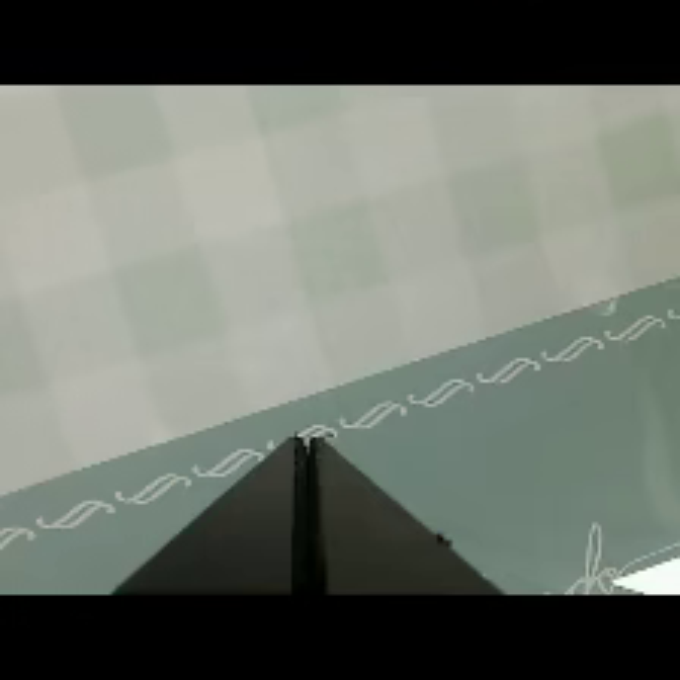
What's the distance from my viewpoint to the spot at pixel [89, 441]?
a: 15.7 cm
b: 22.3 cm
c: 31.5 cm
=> c
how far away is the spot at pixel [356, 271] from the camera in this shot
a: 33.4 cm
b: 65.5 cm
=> a
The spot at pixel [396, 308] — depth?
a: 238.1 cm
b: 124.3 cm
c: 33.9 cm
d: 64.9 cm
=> c
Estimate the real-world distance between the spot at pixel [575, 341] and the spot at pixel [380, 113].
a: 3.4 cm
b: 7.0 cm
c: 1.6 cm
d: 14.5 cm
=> d
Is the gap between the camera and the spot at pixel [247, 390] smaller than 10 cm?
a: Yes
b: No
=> b
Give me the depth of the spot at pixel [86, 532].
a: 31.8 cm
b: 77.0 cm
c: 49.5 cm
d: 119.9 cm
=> a
